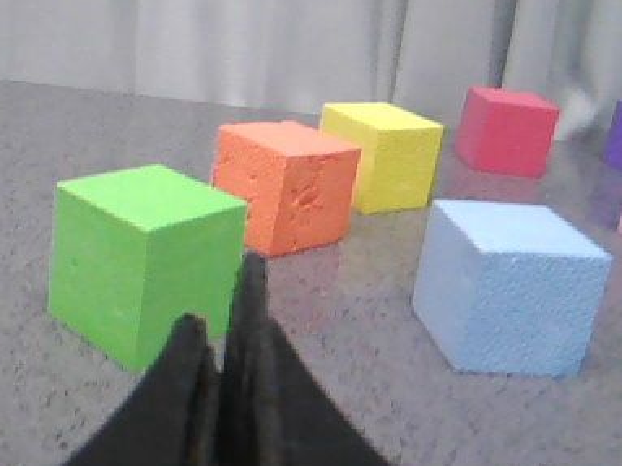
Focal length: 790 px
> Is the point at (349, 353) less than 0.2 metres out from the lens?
no
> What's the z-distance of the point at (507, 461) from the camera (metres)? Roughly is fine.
The camera is 0.31 metres from the point at (507, 461).
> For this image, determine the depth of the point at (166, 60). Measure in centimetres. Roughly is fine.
Maybe 76 centimetres.
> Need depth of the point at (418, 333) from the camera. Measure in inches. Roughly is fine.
Somewhere near 16 inches.
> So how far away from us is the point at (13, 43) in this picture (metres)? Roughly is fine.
About 0.73 metres.
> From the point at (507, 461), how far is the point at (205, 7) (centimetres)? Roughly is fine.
Somewhere around 56 centimetres.
